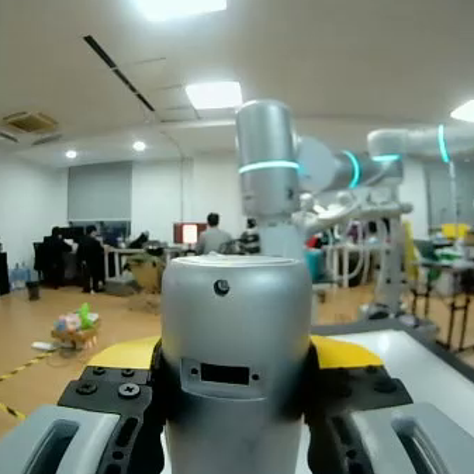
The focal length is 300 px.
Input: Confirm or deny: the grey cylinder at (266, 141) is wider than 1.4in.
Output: yes
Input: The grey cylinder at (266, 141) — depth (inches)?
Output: The z-distance from the camera to the grey cylinder at (266, 141) is 17.9in.
